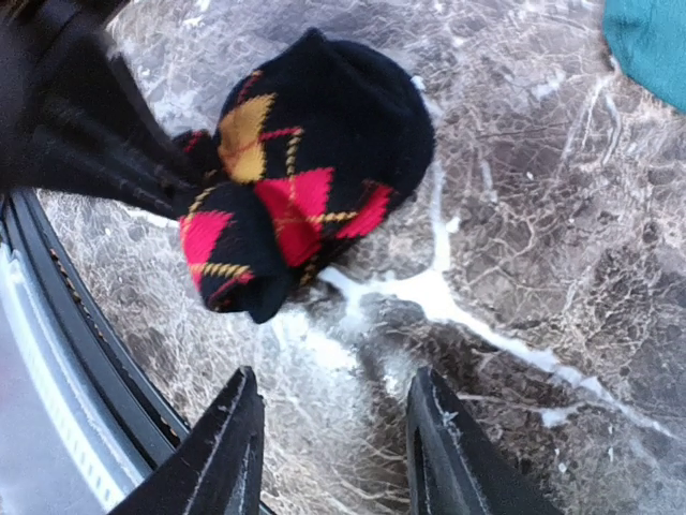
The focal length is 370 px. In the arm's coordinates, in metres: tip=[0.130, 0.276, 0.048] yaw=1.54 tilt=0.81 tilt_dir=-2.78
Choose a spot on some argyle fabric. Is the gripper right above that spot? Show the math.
Argyle fabric: pixel (319, 147)
Where the gripper would land: (383, 363)
Offset right in the image ~ -0.015 m
Offset up in the image ~ 0.071 m
Image right, in the arm's axes = (cos(yaw), sin(yaw)) = (cos(1.54), sin(1.54)) = (0.031, 1.000)
Image up, in the arm's axes = (-sin(yaw), cos(yaw)) = (-1.000, 0.031)
Move = offset right * image right + offset up * image up = -0.015 * (0.031, 1.000) + 0.071 * (-1.000, 0.031) = (-0.071, -0.013) m
Target = tip + move = (0.130, 0.276) + (-0.071, -0.013) = (0.059, 0.263) m
Length of the move = sqrt((-0.071)**2 + (-0.013)**2) = 0.072 m
Lined up (within 0.02 m)? 0.072 >= 0.02, so no
